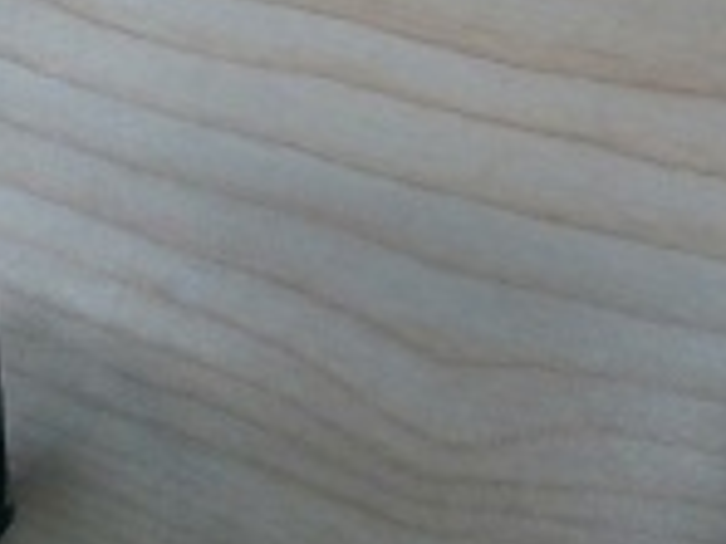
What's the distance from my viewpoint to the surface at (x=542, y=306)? That's 112 millimeters.
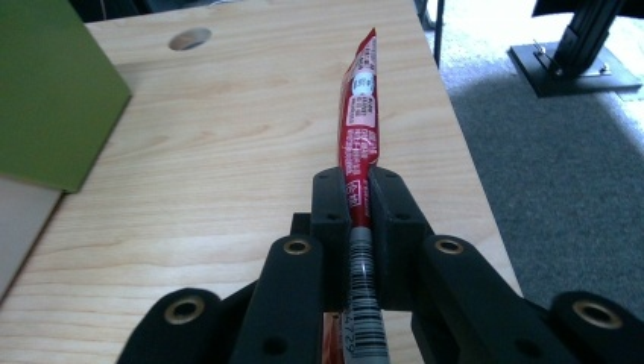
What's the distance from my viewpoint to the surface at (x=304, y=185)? That's 217 millimeters.
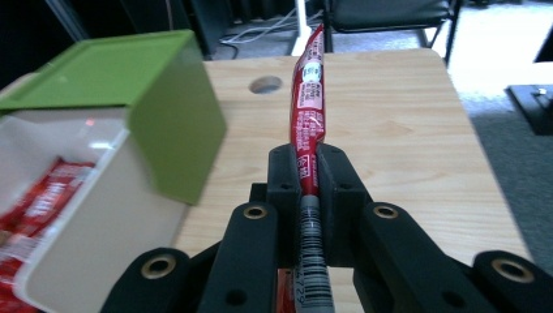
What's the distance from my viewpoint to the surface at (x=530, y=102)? That's 1135 millimeters.
